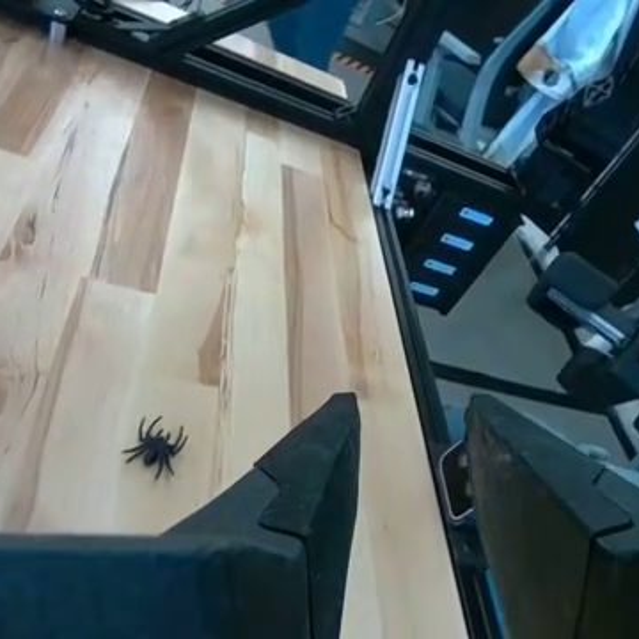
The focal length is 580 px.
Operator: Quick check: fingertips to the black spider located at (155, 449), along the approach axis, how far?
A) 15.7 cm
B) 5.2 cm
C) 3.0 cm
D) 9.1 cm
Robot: A
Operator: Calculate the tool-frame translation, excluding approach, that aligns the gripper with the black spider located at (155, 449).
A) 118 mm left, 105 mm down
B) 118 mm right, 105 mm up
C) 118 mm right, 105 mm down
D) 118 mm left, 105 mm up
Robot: A
